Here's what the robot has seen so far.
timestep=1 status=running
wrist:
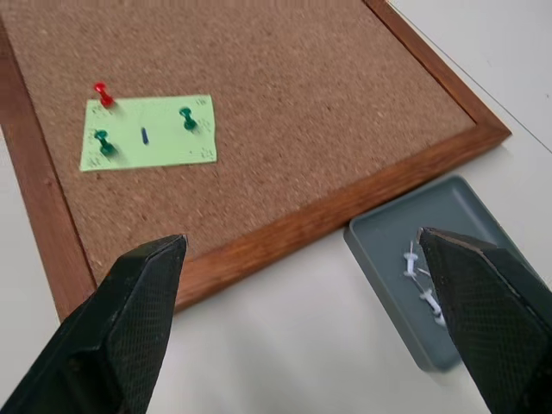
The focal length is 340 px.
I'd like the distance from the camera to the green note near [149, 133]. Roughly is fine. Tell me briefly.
Close to 20 cm.
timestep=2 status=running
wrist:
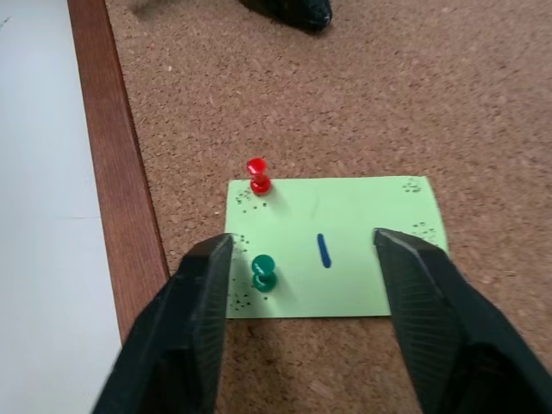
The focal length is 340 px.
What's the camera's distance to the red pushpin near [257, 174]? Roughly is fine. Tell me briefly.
Its depth is about 11 cm.
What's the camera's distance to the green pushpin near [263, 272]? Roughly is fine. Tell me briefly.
The green pushpin near [263, 272] sits about 10 cm away.
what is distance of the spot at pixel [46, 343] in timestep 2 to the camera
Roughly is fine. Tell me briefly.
It's 11 cm away.
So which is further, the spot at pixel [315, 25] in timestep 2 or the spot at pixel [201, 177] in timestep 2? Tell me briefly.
The spot at pixel [315, 25] in timestep 2 is more distant.
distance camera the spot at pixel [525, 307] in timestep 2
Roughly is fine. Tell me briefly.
11 cm.
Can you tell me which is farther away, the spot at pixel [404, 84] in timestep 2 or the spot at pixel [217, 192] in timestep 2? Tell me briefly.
The spot at pixel [404, 84] in timestep 2 is deeper.
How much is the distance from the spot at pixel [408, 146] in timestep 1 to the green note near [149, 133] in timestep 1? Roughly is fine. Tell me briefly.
I get 17 cm.
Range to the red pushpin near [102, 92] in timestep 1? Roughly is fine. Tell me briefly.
20 cm.
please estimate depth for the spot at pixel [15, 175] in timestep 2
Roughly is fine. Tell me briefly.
About 14 cm from the camera.
